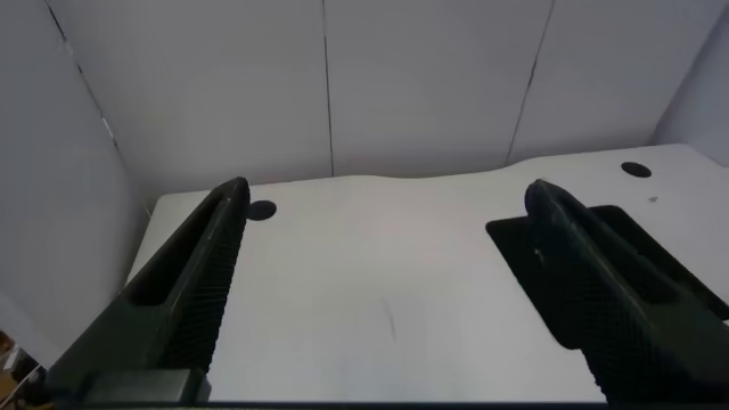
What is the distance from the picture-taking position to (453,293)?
1.794 feet

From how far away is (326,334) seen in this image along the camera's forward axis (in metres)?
0.50

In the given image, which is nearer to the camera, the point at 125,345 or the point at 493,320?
the point at 125,345

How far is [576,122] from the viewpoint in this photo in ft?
2.70

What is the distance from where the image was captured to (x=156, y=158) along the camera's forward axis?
712mm

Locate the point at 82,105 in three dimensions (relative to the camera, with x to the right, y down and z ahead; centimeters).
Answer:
(-44.0, -15.8, 58.3)

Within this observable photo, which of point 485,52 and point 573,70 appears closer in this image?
point 485,52

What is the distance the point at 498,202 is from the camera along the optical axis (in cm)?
71.0

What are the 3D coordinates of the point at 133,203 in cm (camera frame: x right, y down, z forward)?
(-42.8, -0.1, 69.9)

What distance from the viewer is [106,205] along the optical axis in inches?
23.23

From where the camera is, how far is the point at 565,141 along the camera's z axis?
2.791 feet

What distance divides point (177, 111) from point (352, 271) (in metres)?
0.43

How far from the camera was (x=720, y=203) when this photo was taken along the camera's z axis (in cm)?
70.4

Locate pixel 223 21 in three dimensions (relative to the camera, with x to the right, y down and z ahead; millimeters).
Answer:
(-215, -294, 587)

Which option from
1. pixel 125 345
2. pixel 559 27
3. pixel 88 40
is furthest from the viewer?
pixel 559 27

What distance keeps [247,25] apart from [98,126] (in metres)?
0.31

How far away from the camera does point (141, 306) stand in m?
0.07

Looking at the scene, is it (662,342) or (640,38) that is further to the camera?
(640,38)

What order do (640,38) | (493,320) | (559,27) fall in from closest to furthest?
1. (493,320)
2. (559,27)
3. (640,38)

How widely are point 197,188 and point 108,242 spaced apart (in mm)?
223

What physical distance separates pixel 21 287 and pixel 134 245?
0.965 feet

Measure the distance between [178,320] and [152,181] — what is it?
0.77 meters

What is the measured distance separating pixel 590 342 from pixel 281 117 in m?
0.68
